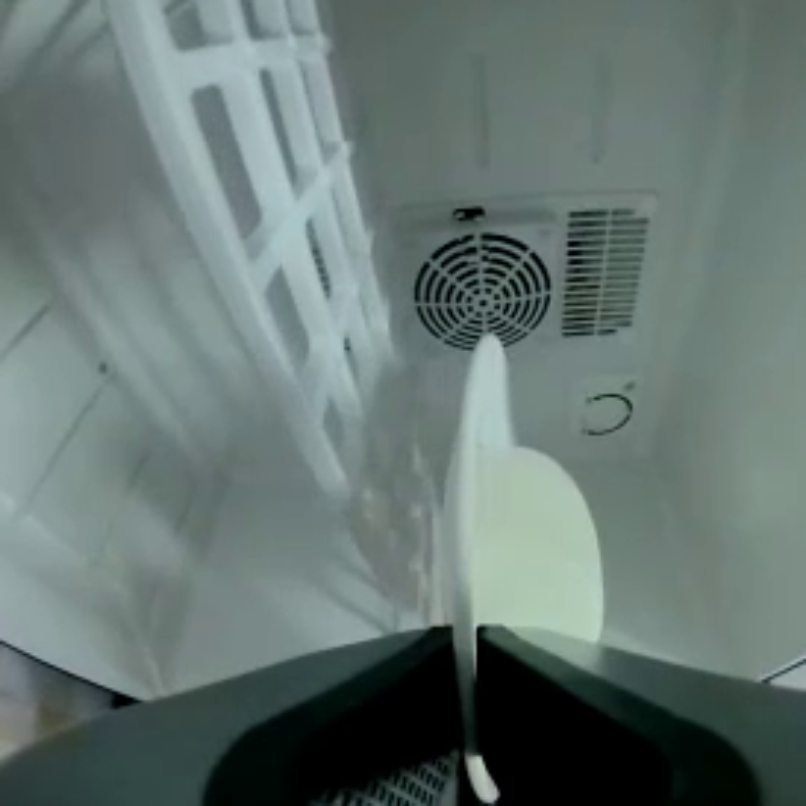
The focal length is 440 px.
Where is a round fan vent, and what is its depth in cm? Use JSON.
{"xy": [478, 283], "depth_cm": 23.7}
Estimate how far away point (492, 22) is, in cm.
15.2
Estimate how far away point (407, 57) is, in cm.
16.2
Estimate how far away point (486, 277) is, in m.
0.236
